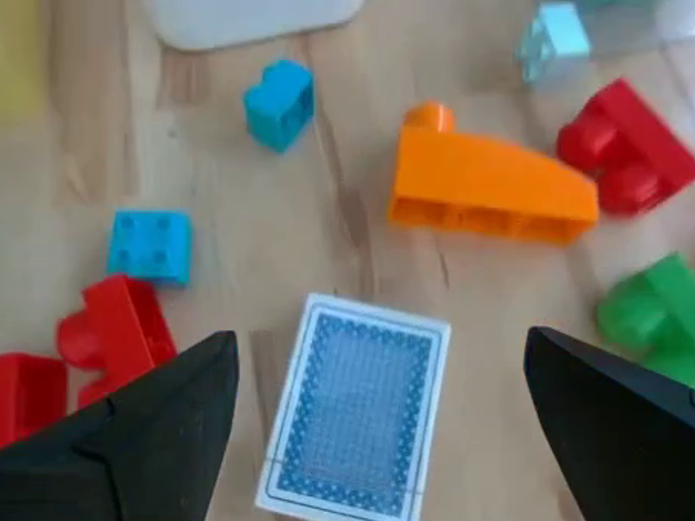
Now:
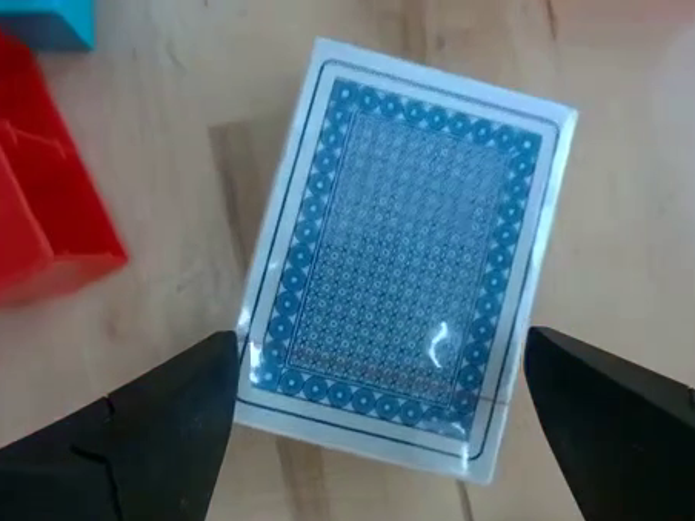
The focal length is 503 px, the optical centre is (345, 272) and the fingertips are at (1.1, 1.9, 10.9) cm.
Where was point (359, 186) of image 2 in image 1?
[333, 372]
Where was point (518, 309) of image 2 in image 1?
[424, 437]
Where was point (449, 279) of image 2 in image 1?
[384, 422]
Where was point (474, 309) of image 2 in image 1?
[399, 438]
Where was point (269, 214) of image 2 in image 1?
[286, 388]
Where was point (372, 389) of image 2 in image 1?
[344, 487]
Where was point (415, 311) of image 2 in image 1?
[367, 441]
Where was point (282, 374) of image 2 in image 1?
[293, 480]
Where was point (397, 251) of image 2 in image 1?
[355, 407]
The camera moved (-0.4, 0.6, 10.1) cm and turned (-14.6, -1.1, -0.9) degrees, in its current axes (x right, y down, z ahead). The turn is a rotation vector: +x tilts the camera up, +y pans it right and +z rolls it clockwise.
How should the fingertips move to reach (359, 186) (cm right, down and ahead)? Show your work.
In image 1: (333, 372)
Lens distortion: small
Without the rotation = (333, 372) rotated by (14.6, 1.1, 0.9) degrees = (342, 242)
Parallax in y = 242 - 186 = 56 px
Pixels from centre = 242 - 272 = -30 px
Depth = (focal length · move down - pixels from centre · move ahead) / parallax = (503 · 0.6 - (-30) · 10.1) / 56 = (301.8 - (-303)) / 56 = 604.8 / 56 = 10.8 cm
Right of the camera = (x - centre x) · depth / focal length = (359 - 345) · 10.8 / 503 = 0.3 cm
Down from the camera = (y - centre y) · depth / focal length = (186 - 272) · 10.8 / 503 = -1.8 cm
Offset = (right, down, depth) - fingertips = (0.3, -1.8, 10.8) - (1.1, 1.9, 10.9) = (-0.8, -3.7, -0.1) cm
Between the fingers? no
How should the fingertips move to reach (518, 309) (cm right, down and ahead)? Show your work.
In image 1: (424, 437)
Lens distortion: small
Without the rotation = (424, 437) rotated by (14.6, 1.1, 0.9) degrees = (428, 305)
Parallax in x = 428 - 518 = -90 px
Pixels from centre = 428 - 345 = 83 px
Depth = (focal length · move right - pixels from centre · move ahead) / parallax = (503 · (-0.4) - 83 · 10.1) / (-90) = (-201.2 - 838.3) / (-90) = -1039.5 / (-90) = 11.6 cm
Right of the camera = (x - centre x) · depth / focal length = (518 - 345) · 11.6 / 503 = 4.0 cm
Down from the camera = (y - centre y) · depth / focal length = (309 - 272) · 11.6 / 503 = 0.9 cm
Offset = (right, down, depth) - fingertips = (4.0, 0.9, 11.6) - (1.1, 1.9, 10.9) = (2.9, -1.0, 0.7) cm
Between the fingers? maybe
